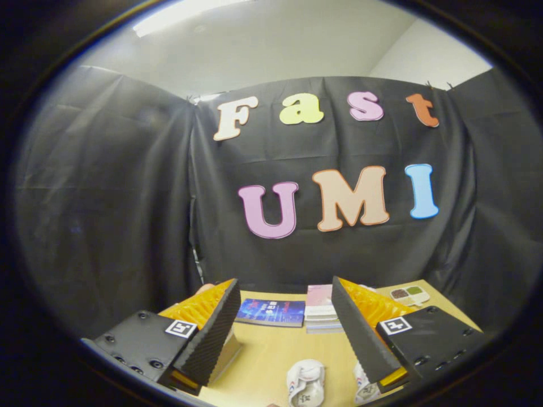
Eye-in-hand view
Operator: Is the surface at 434,159 nearer than 350 millimeters to the camera or not?
a) No
b) Yes
Robot: a)
Operator: i need the depth for the surface at 361,89
a) 776 millimeters
b) 1309 millimeters
Robot: a)
Operator: Determine the distance from the surface at 434,159 to the surface at 401,209.
a) 753 millimeters
b) 387 millimeters
Robot: b)
Operator: So how far away from us is the surface at 377,89 in this picture?
a) 1594 millimeters
b) 747 millimeters
c) 350 millimeters
d) 3399 millimeters
Robot: b)
Operator: What is the true 3D distance from the surface at 263,183 to the surface at 304,211?
a) 534 millimeters
b) 775 millimeters
c) 254 millimeters
d) 369 millimeters
Robot: c)
